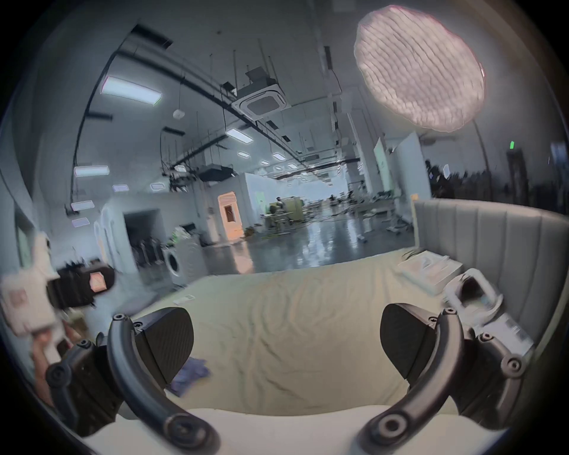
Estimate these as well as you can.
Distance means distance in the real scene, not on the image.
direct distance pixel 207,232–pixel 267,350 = 791.4 centimeters
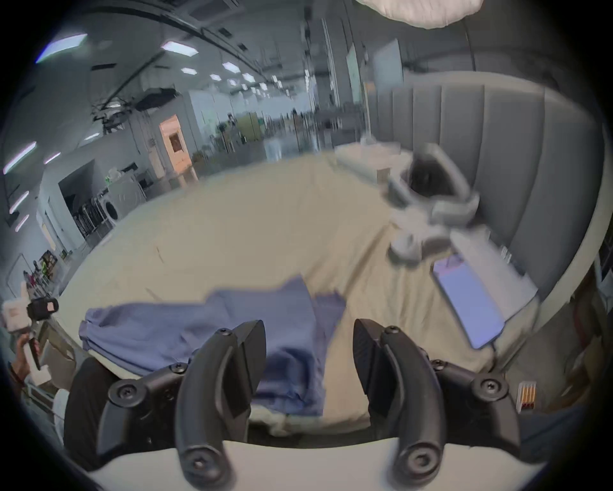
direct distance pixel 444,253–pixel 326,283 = 23.4 centimeters
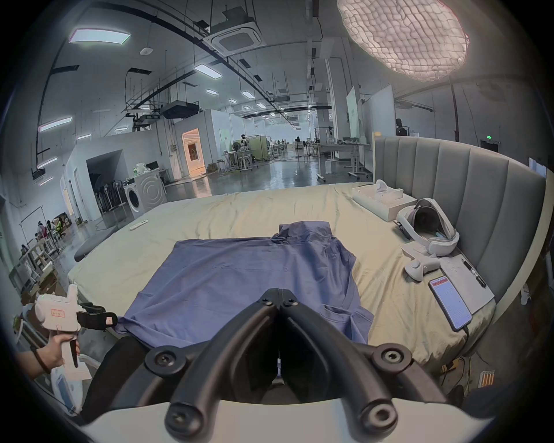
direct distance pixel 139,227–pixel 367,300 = 129.6 centimeters
